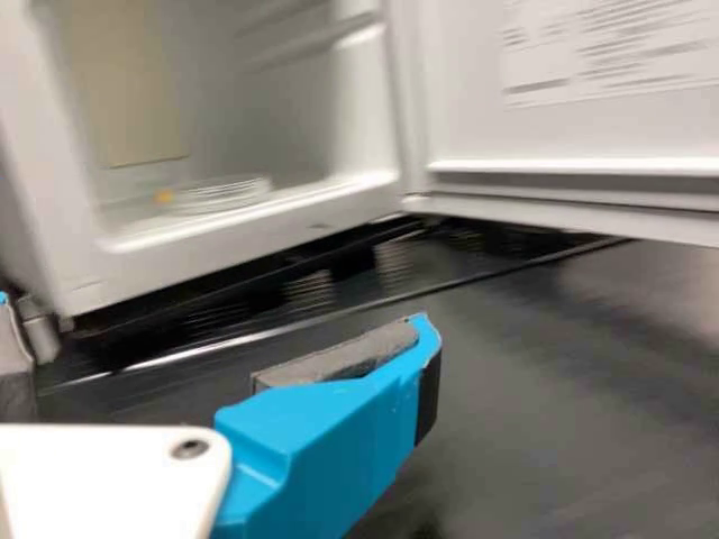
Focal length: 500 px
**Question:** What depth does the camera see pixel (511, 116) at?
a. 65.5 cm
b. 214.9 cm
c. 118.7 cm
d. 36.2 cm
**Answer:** d.

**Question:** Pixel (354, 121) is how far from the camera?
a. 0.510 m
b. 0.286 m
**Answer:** a.

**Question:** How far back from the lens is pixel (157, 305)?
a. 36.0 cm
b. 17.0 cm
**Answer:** a.

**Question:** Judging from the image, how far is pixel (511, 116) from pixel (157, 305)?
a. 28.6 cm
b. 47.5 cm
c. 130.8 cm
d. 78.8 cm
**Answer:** a.

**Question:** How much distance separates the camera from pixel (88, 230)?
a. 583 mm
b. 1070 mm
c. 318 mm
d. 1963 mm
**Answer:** c.

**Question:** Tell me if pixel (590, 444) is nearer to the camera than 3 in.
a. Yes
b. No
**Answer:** b.

